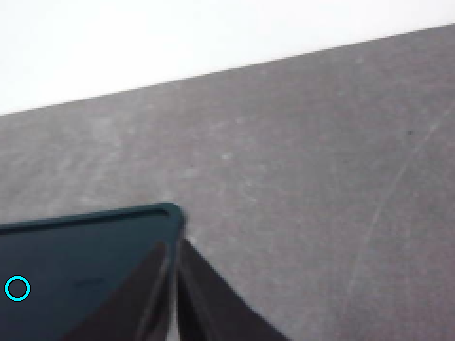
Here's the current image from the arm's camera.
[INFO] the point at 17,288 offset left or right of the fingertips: 13.4 cm left
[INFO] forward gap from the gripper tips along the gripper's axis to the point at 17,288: 21.3 cm
